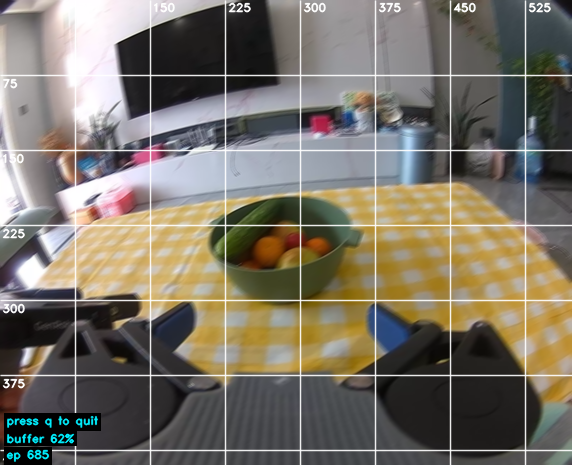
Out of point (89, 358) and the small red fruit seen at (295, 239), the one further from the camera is the small red fruit seen at (295, 239).
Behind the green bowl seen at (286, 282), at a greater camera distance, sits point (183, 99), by 1.37 m.
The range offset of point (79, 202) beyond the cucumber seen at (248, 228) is 1.58 m.
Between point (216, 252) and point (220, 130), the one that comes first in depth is point (216, 252).
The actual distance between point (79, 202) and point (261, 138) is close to 1.78 m.
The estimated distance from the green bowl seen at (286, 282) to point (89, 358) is 0.25 m.
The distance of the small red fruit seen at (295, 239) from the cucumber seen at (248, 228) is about 0.07 m.
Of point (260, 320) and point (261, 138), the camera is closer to point (260, 320).
